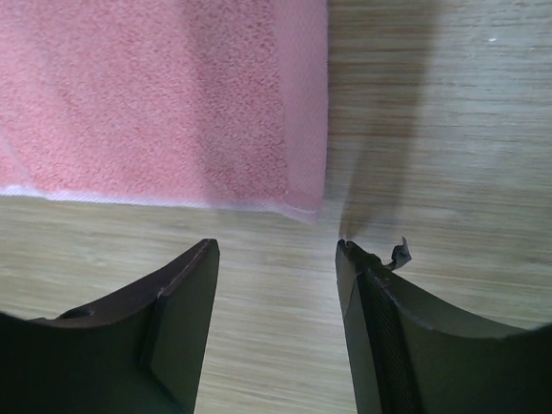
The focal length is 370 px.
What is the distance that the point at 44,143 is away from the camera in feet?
0.517

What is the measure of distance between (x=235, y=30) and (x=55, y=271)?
0.183 meters

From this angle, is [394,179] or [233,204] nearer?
[394,179]

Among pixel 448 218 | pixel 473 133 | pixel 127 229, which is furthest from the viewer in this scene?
pixel 127 229

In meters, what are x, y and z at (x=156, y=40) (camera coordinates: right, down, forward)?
(-0.038, -0.053, 0.118)

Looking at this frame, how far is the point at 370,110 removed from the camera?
11.7 cm

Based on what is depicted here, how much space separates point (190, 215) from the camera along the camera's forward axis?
16.5cm

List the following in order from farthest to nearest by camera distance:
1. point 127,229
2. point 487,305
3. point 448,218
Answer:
point 127,229 → point 487,305 → point 448,218

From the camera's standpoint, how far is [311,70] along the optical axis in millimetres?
113

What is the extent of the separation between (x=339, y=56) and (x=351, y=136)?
26 mm

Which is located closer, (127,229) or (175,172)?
(175,172)

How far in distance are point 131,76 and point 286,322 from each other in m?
0.139

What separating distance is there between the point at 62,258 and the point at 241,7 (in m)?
0.172

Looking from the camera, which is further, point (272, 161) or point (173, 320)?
point (272, 161)

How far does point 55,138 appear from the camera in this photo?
154 millimetres

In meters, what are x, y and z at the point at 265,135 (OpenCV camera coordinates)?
(-0.004, -0.025, 0.131)

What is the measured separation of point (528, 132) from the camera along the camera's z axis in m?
0.109

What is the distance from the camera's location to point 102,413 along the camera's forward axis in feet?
0.210

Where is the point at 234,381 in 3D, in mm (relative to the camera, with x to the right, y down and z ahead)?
(-29, 119, 256)

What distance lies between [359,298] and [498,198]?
0.061 metres

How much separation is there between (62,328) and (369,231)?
119 millimetres

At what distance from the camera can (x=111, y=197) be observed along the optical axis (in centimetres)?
16.9

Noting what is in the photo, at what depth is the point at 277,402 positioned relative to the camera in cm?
26.1
